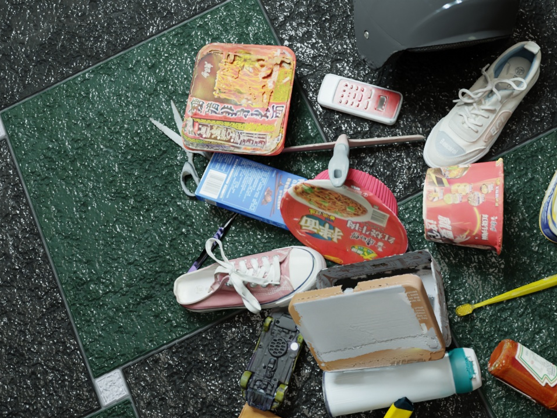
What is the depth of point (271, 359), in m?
0.786
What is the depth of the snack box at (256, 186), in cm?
84.3
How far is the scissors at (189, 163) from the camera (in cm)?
88.7
